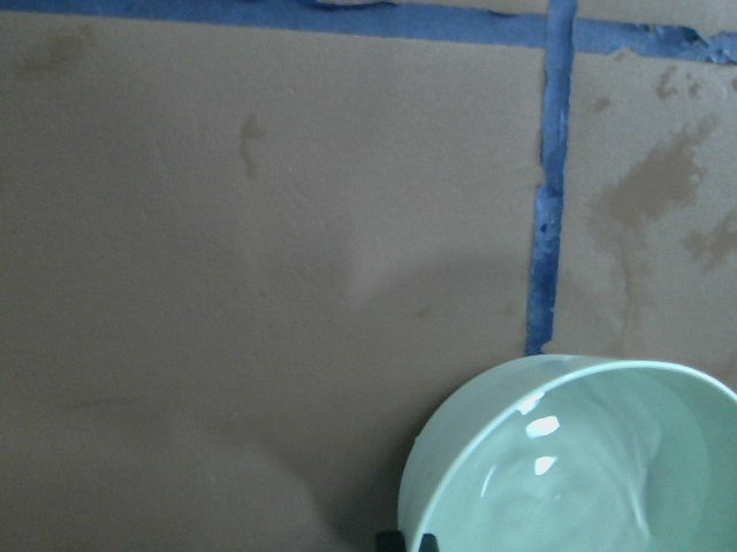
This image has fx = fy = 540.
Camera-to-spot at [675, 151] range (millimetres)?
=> The camera is 179 mm from the spot at [675, 151].
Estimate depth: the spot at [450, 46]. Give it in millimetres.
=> The spot at [450, 46] sits about 157 mm away.
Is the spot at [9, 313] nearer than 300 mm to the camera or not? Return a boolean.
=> true
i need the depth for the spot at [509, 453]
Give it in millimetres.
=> 182 mm.
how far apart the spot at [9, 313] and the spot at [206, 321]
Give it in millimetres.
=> 52 mm or so.
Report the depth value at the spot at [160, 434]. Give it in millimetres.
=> Depth: 162 mm.
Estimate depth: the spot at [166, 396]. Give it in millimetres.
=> 160 mm or so.
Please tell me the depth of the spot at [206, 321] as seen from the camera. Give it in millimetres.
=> 158 mm or so.
